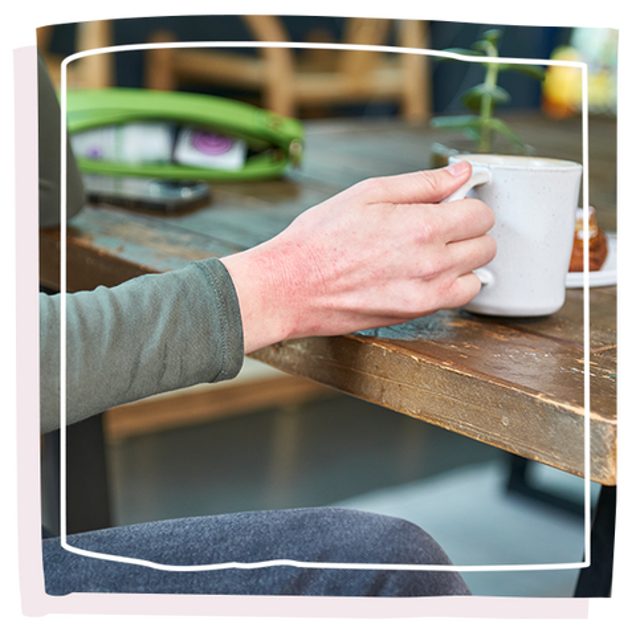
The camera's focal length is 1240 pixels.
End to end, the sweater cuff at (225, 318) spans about 7.6 cm.
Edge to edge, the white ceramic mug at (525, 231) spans 8.7 cm.
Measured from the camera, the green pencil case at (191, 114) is 122.6 cm away.
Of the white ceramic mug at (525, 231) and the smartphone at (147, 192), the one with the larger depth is the smartphone.
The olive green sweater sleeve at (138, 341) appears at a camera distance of 77.0 cm.
